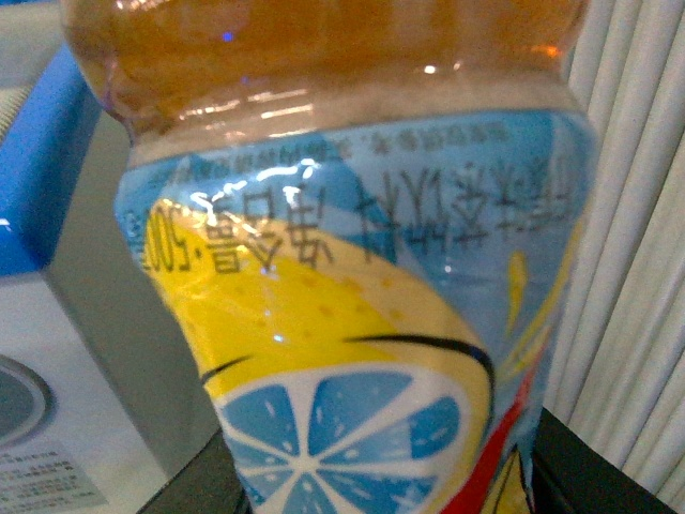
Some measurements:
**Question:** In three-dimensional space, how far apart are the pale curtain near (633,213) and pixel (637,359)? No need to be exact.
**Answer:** Roughly 13 cm

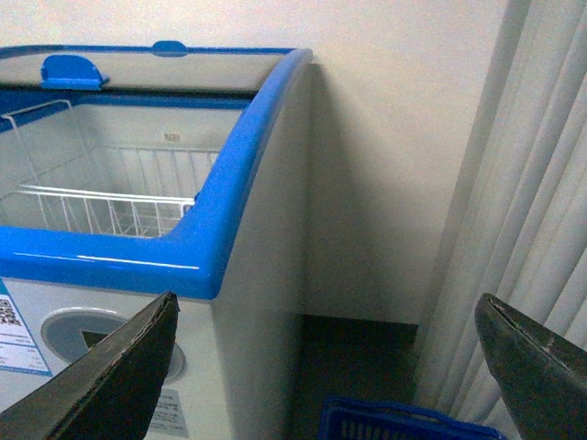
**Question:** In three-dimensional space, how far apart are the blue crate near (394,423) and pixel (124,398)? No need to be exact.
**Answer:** Roughly 71 cm

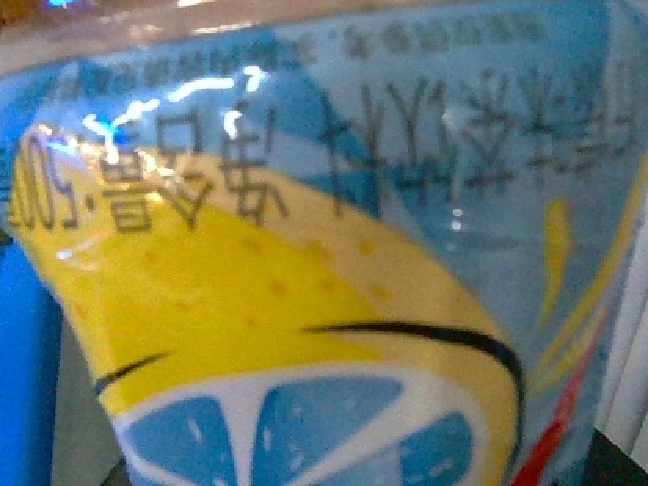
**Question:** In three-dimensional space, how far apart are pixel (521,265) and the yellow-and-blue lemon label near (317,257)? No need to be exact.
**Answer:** Roughly 2 cm

